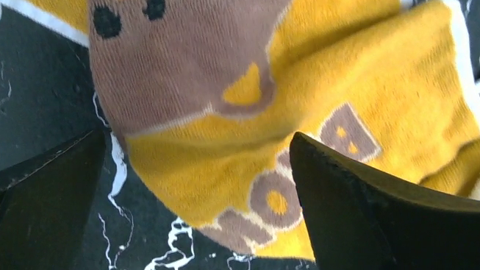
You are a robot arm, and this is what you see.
1. From the wrist camera, does the towel seen at (258, 37) show up left or right of the gripper? Tell me briefly.
Should be right.
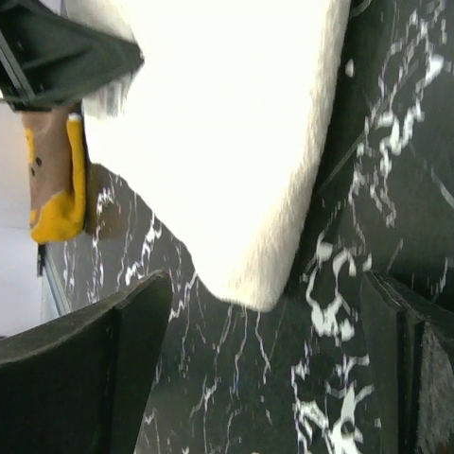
2. From the wrist camera, does the towel seen at (208, 128) show up left or right of the gripper? Tell me briefly.
Should be left.
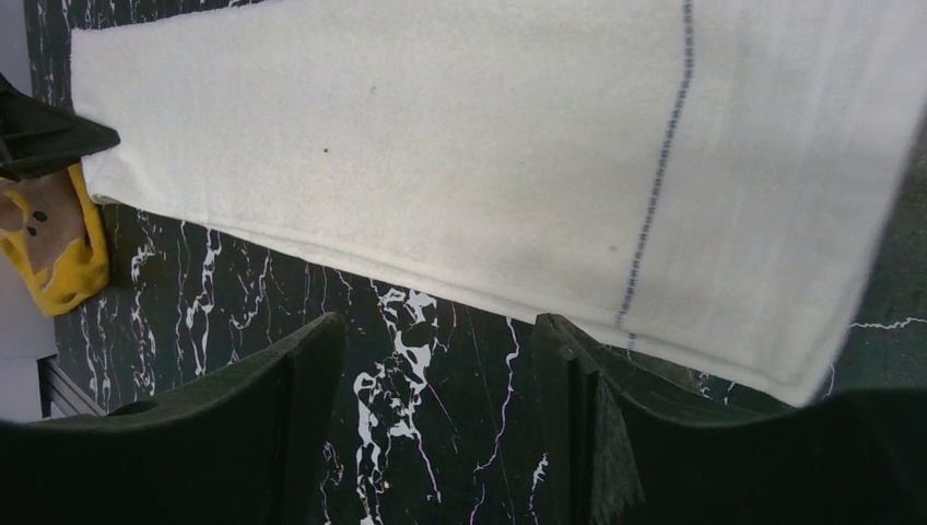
3. From the wrist camera, does the towel seen at (600, 161) show up left or right of the gripper? Tell me briefly.
Should be right.
